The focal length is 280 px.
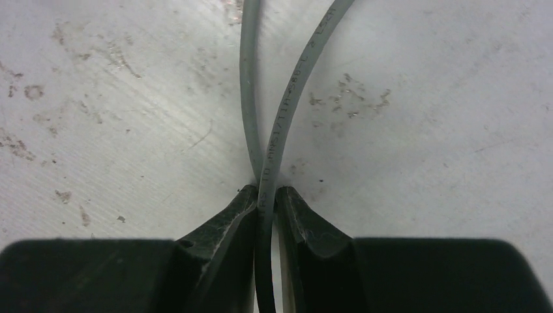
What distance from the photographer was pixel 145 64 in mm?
132

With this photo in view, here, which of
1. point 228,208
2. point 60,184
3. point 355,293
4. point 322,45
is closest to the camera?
point 355,293

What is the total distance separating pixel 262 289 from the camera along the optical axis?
115mm

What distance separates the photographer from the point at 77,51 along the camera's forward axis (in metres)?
0.13

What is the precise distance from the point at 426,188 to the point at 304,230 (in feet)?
0.31

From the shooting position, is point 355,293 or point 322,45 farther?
point 322,45

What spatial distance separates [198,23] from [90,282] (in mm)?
121

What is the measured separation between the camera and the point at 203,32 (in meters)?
0.13

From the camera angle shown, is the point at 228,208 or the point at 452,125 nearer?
the point at 228,208

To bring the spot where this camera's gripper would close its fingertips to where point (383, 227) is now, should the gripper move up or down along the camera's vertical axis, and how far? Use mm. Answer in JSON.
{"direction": "down", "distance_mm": 21}

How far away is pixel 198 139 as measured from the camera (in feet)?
0.47

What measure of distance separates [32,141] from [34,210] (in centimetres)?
4.1

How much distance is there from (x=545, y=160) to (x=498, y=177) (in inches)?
0.93

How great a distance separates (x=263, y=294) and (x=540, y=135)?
0.15m

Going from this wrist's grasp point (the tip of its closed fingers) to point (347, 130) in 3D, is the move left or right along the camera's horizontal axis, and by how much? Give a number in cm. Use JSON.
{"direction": "right", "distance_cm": 3.9}

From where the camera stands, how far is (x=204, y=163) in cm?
14.7

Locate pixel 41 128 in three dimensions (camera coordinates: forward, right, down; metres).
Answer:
(0.142, -0.118, -0.014)

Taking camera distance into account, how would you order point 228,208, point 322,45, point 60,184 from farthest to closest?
point 60,184, point 322,45, point 228,208

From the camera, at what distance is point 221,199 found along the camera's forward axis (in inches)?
6.02

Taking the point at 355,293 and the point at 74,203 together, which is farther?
the point at 74,203

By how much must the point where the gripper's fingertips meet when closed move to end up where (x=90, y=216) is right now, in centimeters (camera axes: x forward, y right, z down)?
(0.8, -10.0, 1.6)

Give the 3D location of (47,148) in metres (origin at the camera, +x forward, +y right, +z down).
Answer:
(0.145, -0.118, -0.004)

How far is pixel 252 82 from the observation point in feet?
0.44

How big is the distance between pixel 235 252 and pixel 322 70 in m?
0.09

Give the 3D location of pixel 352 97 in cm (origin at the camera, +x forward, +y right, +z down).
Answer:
(13.5, 3.7, -2.8)

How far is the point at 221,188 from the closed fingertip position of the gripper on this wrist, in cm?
2.5

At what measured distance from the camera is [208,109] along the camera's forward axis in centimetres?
13.8
